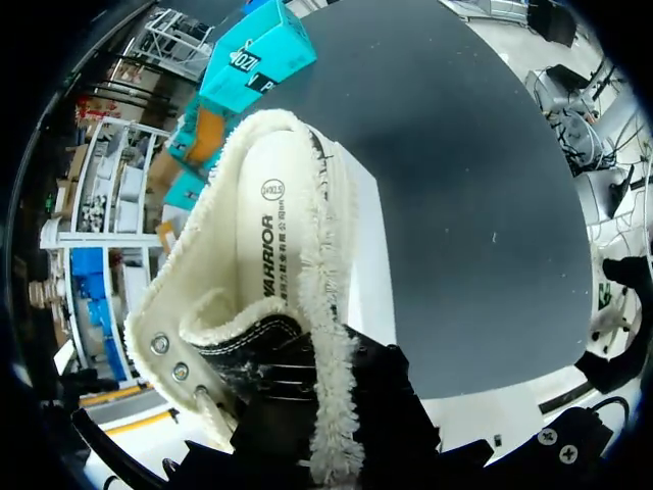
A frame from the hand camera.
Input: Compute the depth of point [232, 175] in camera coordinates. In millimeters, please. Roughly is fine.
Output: Close to 101 millimeters.
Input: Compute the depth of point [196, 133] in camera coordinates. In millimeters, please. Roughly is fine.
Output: Close to 1142 millimeters.
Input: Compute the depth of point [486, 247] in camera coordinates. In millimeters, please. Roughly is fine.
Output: Close to 258 millimeters.
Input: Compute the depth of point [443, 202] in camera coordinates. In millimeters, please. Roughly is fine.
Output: Close to 288 millimeters.
